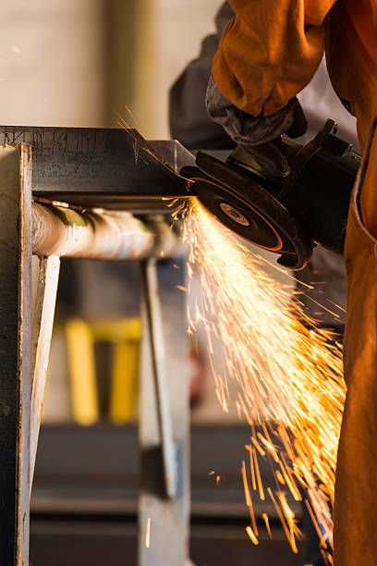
### Tell me the distance between the camera and the grinder cutting disc. Tell me briefly.
Estimated at 5.3 feet.

### i need the depth for the grey glove at x=257, y=128
Tell me briefly.
Around 5.0 feet.

### the depth at the metal pipe? Tell me briefly.
The camera is 6.3 feet from the metal pipe.

### Say how far the angle grinder at x=283, y=198 is from the metal pipe at x=99, y=234. Tell me briefly.
Roughly 1.6 feet in a straight line.

### Check: the angle grinder nearer than 3.3 feet to camera? True or false?
false

### What's the range from the camera to pixel x=372, y=18? Tell me briefly.
Pixel x=372, y=18 sits about 4.7 feet away.

### What's the depth of pixel x=34, y=133 in this frame? Tell me briefly.
That's 5.2 feet.

